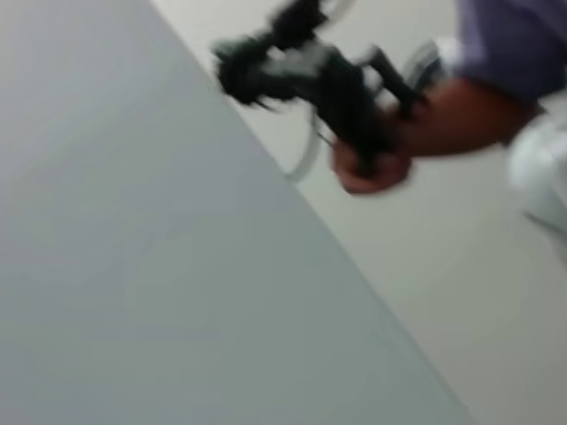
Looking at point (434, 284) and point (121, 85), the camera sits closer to point (121, 85).
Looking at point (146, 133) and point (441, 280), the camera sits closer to point (146, 133).
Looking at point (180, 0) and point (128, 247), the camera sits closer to point (128, 247).
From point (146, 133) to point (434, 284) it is 6.7 ft.
